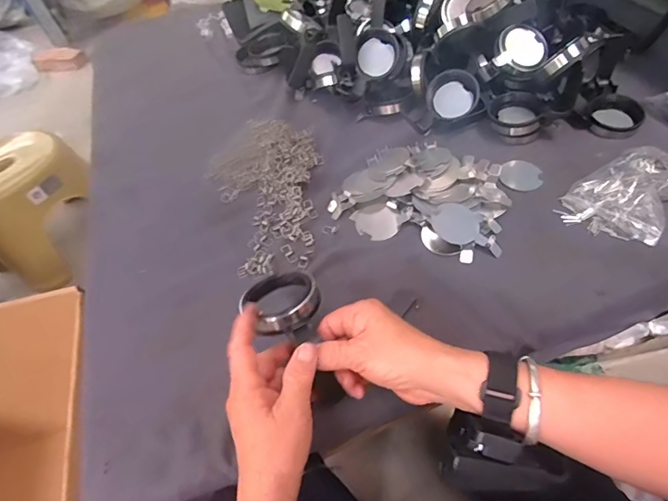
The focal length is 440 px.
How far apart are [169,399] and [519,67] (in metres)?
0.577

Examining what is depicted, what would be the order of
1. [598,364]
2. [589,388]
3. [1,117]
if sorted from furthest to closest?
[1,117] → [598,364] → [589,388]

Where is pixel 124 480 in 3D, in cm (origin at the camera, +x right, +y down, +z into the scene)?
(-17.8, 19.7, 39.6)

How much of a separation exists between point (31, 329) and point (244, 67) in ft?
2.420

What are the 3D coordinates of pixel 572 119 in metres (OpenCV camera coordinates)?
(0.319, -0.175, 0.565)

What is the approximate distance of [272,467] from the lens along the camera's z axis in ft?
1.001

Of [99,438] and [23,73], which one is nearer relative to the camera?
[99,438]

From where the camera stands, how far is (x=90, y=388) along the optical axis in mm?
453

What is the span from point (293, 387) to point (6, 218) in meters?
1.070

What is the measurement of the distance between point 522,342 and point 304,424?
0.227 metres

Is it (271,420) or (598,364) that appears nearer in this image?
(271,420)

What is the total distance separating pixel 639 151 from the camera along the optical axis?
503 mm

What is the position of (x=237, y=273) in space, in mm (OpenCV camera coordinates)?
(-108, 27, 519)

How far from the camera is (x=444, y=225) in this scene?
0.489 metres

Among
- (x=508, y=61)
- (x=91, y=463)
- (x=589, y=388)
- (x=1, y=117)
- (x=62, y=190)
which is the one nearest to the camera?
(x=589, y=388)

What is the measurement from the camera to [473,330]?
42.8 cm

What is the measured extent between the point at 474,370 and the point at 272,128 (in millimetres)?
410

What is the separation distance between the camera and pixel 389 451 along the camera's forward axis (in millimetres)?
763

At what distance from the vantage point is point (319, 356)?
0.356 m

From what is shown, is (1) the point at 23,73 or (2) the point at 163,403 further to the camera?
(1) the point at 23,73

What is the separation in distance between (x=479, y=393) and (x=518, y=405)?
0.028 meters

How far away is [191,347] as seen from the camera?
482 millimetres

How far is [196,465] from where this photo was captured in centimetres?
39.0
